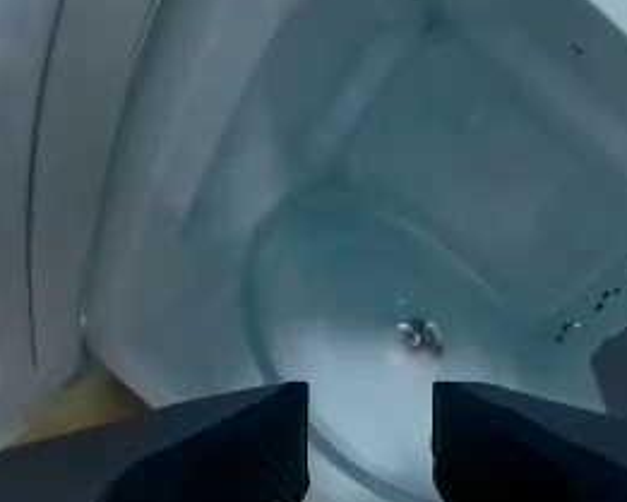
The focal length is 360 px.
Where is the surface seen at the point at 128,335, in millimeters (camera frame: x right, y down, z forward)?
(-78, 36, 149)

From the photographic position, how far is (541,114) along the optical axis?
0.820ft

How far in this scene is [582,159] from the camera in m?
0.253

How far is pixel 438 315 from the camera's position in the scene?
273 mm

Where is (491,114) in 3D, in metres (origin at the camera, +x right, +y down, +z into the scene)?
(0.148, -0.115, 0.268)

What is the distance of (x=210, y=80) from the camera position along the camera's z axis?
0.269 ft

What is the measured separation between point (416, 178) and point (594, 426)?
287 millimetres

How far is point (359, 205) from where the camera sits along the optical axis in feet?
1.075

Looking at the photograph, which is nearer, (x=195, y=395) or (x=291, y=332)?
(x=195, y=395)

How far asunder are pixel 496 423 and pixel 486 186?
10.80 inches

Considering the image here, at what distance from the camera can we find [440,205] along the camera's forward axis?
1.059 ft

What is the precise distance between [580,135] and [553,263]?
0.416ft

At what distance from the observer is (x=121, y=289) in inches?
4.87

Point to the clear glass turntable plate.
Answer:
(354, 315)

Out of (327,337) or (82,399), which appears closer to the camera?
(82,399)

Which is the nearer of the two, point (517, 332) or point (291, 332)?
point (291, 332)

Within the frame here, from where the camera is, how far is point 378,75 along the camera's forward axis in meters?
0.269

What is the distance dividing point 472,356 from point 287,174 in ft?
0.644
